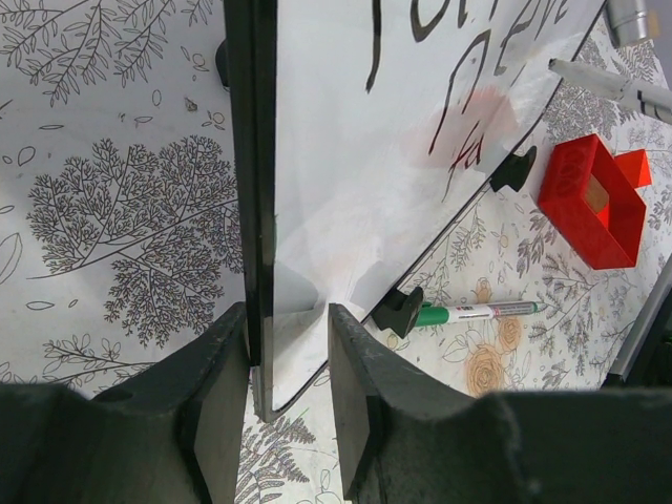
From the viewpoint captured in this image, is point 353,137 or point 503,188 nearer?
point 353,137

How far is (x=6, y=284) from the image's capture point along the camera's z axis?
0.15 metres

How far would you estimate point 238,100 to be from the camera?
0.232 feet

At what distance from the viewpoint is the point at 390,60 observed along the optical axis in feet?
0.31

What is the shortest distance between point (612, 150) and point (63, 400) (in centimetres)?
53.5

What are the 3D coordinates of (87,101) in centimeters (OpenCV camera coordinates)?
(-10.2, -6.2, 17.6)

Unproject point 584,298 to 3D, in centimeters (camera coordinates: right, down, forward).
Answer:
(21.0, 4.0, 40.3)

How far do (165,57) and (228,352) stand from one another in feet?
0.52

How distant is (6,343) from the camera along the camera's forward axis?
0.493ft

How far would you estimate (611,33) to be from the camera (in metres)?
0.49

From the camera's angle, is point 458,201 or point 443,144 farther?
point 458,201

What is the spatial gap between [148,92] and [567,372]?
36.3 centimetres

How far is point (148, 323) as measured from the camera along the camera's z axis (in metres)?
0.18

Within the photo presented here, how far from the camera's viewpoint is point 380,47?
8.8cm

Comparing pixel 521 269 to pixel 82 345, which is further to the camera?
pixel 521 269

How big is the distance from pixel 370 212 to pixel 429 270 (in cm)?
15.8

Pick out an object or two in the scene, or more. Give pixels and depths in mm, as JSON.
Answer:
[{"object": "small glossy black-framed whiteboard", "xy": [353, 138], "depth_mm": 101}]

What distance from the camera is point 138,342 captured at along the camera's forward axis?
0.18 metres
